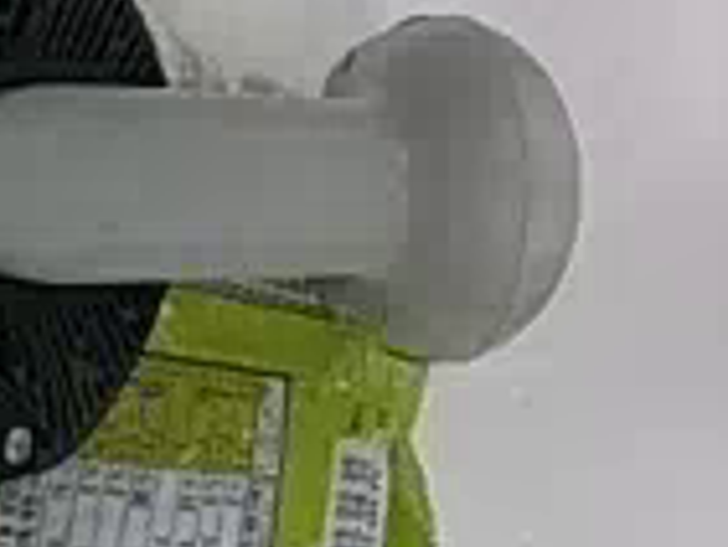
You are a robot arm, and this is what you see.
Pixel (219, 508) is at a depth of 237 mm.
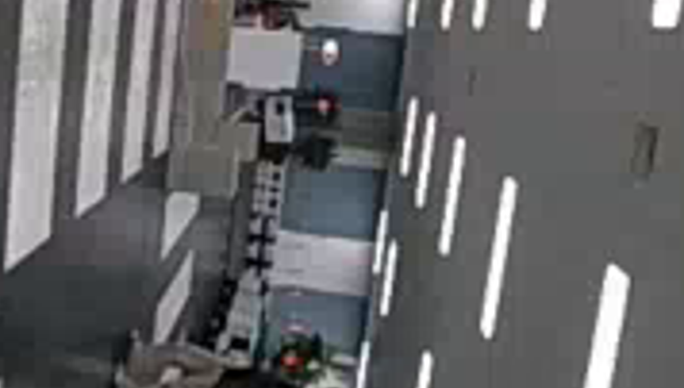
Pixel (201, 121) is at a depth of 7229 mm.
